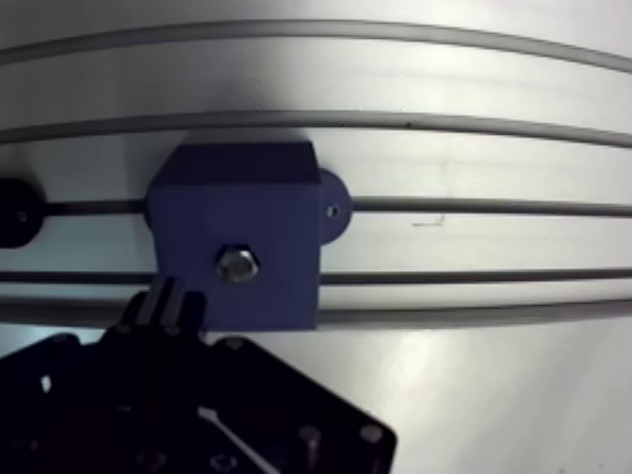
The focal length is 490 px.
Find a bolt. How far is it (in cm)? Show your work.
Position in the image: (239, 265)
Opposite edges: (216, 264), (259, 264)
Span in pixels = 259 - 216 = 43 px
Actual span ≈ 1.9 cm
Distance = focal length × actual span / span in pixels = 490 × 1.9 / 43 = 21.7 cm
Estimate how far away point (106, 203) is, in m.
0.288
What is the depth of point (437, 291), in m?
0.300
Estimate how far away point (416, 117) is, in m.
0.256
